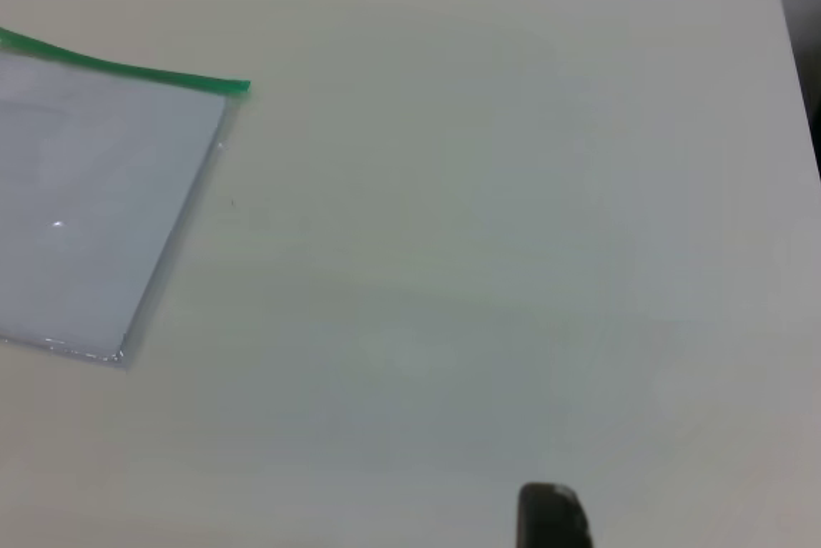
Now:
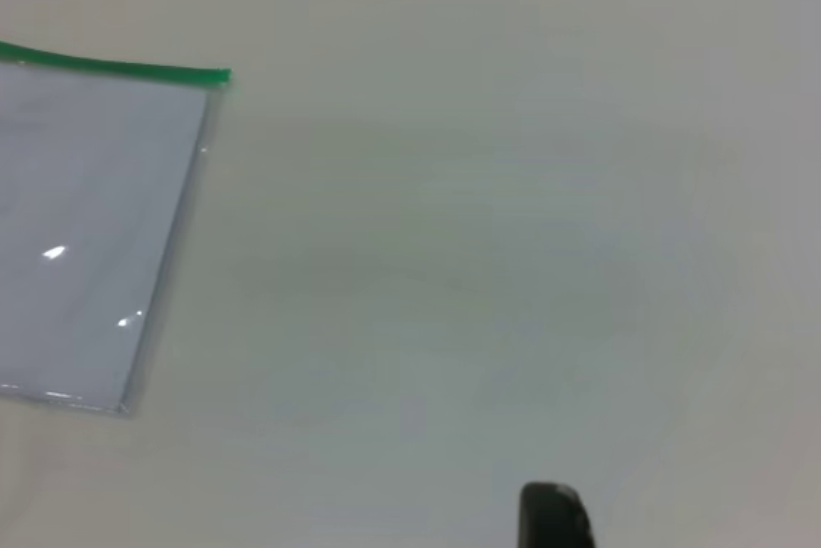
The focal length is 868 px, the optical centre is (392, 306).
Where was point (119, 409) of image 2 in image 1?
[115, 358]
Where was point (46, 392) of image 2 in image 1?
[45, 339]
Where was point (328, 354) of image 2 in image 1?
[319, 327]
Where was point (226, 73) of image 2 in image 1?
[246, 84]
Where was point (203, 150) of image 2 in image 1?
[217, 147]
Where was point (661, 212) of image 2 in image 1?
[633, 233]
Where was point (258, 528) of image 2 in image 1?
[238, 476]
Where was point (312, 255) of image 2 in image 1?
[311, 242]
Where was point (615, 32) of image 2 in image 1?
[597, 85]
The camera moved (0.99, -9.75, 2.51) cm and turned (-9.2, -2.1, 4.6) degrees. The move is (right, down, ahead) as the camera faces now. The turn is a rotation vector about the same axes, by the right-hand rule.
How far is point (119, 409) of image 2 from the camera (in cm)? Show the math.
Same point in image 1: (115, 358)
Lens distortion: small
With the camera's turn undone = (115, 358) rotated by (9.2, 2.1, -4.6) degrees = (149, 239)
Disparity in y = 239 - 409 = -170 px
Pixels from centre = 239 - 306 = -67 px
Depth = (focal length · move down - pixels from centre · move ahead) / disparity = (868 · (-9.75) - (-67) · 2.51) / (-170) = (-8463 - (-168.17)) / (-170) = -8294.83 / (-170) = 48.8 cm
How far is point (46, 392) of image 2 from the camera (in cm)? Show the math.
Same point in image 1: (45, 339)
Lens distortion: small
With the camera's turn undone = (45, 339) rotated by (9.2, 2.1, -4.6) degrees = (78, 226)
Disparity in y = 226 - 392 = -166 px
Pixels from centre = 226 - 306 = -80 px
Depth = (focal length · move down - pixels from centre · move ahead) / disparity = (868 · (-9.75) - (-80) · 2.51) / (-166) = (-8463 - (-200.8)) / (-166) = -8262.2 / (-166) = 49.8 cm
